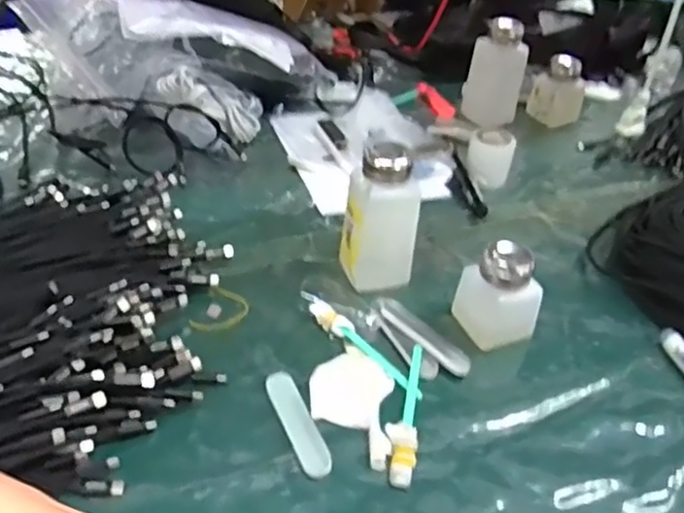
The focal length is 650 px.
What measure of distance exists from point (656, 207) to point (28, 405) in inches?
23.61

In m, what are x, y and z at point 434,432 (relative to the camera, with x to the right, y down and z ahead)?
(0.066, 0.125, 0.460)

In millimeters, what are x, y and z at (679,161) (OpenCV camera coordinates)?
(413, -116, 795)

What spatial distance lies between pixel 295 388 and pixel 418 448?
0.10 meters

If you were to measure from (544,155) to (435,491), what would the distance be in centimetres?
56.9

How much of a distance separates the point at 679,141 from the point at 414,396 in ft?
1.86

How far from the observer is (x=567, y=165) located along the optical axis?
2.740 ft

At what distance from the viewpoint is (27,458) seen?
408 millimetres

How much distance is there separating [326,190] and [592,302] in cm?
29.5

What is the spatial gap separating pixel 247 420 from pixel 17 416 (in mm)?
149

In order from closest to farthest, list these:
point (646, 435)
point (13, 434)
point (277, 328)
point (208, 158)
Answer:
point (13, 434), point (646, 435), point (277, 328), point (208, 158)

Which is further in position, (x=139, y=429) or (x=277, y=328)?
(x=277, y=328)

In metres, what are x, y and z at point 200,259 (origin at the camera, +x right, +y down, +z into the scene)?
(-0.124, 0.003, 0.570)

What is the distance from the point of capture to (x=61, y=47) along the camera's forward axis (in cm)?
79.9

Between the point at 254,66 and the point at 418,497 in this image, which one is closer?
the point at 418,497

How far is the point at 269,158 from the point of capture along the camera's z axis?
29.94 inches

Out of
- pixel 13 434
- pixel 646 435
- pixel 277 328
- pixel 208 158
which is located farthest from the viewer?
pixel 208 158

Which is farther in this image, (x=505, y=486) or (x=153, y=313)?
(x=153, y=313)

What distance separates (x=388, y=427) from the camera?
45.5cm

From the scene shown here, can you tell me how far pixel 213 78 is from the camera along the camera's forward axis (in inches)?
30.86

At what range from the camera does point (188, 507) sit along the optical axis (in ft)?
1.33

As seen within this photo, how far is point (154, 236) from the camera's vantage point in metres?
0.58

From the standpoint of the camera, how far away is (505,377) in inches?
20.12
